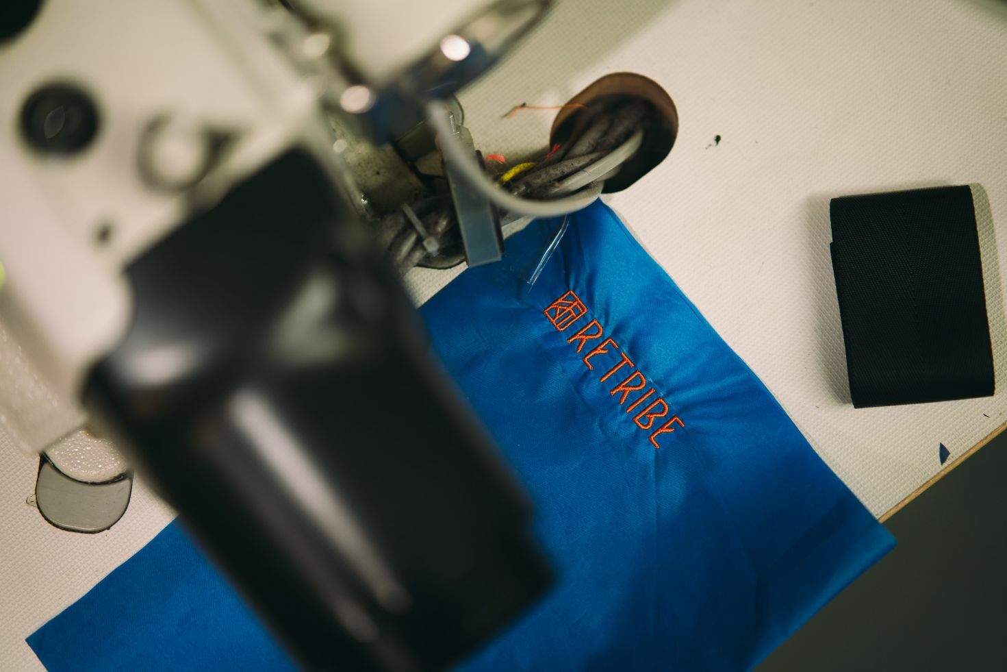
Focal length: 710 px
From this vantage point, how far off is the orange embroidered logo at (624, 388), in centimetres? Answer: I'd say 35.8 centimetres.
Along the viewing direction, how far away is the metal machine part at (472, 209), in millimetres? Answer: About 295 millimetres.
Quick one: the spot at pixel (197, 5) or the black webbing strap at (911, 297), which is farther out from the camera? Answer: I think the black webbing strap at (911, 297).
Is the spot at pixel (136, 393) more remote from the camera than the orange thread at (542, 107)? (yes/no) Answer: No.
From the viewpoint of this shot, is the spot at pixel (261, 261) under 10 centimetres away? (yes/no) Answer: No.
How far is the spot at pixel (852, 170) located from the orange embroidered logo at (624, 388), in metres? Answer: 0.163 metres or so.
